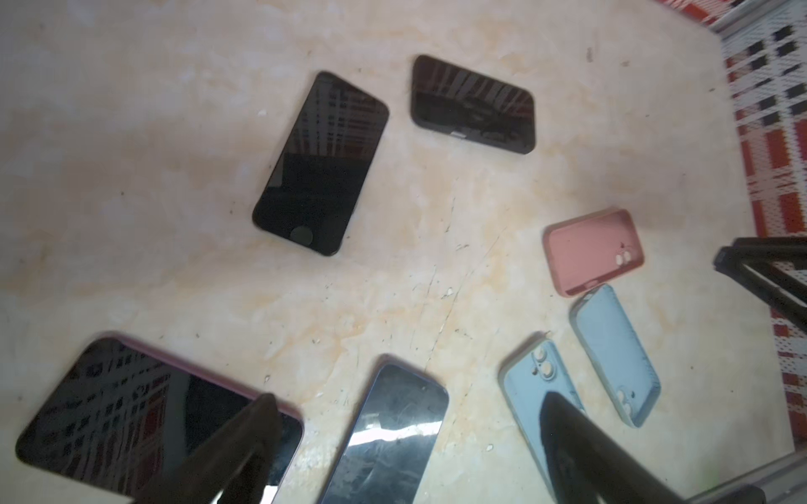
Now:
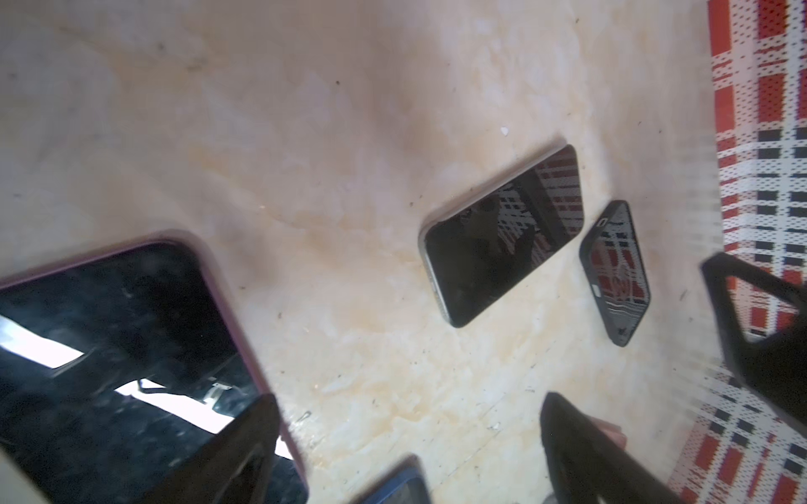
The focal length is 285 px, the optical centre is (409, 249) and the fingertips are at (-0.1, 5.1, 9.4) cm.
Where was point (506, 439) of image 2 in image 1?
[471, 294]
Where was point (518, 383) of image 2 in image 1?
[444, 250]
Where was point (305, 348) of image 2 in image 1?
[231, 342]
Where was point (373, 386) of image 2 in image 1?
[304, 332]
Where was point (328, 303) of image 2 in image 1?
[224, 308]
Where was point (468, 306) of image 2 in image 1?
[329, 236]
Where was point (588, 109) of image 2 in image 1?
[324, 33]
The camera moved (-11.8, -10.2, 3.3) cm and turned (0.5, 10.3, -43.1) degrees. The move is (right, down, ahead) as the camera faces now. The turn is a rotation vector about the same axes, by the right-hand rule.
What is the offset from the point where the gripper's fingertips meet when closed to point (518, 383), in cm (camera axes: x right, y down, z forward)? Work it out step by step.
Same point in image 1: (444, 250)
Lens distortion: small
Without the rotation = (444, 250) rotated by (-0.5, -10.3, 43.1) degrees = (386, 257)
Shift in x = 386 − 518 = -132 px
Pixels from centre = 386 − 409 = -23 px
Depth = (focal length × move right − pixels from centre × move ahead) ÷ shift = (285 × (-11.8) − (-23) × 3.3) ÷ (-132) = (-3363 − (-75.9)) ÷ (-132) = -3287.1 ÷ (-132) = 24.9 cm
Right of the camera ≈ 9.5 cm
Down from the camera ≈ 11.0 cm
From the fingertips = (right, down, depth) − fingertips = (9.5, 11.0, 24.9) − (-0.1, 5.1, 9.4) = (9.6, 5.9, 15.5) cm
Between the fingers? no
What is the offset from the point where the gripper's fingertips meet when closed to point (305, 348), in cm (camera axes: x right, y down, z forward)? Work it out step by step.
Same point in image 1: (231, 342)
Lens distortion: small
Without the rotation = (231, 342) rotated by (-0.5, -10.3, 43.1) degrees = (133, 169)
Shift in y = 169 − 348 = -179 px
Pixels from centre = 169 − 249 = -80 px
Depth = (focal length × move down − pixels from centre × move ahead) ÷ shift = (285 × (-10.2) − (-80) × 3.3) ÷ (-179) = (-2907 − (-264)) ÷ (-179) = -2643 ÷ (-179) = 14.8 cm
Right of the camera ≈ -5.4 cm
Down from the camera ≈ 4.8 cm
From the fingertips = (right, down, depth) − fingertips = (-5.4, 4.8, 14.8) − (-0.1, 5.1, 9.4) = (-5.3, -0.3, 5.4) cm
Between the fingers? no
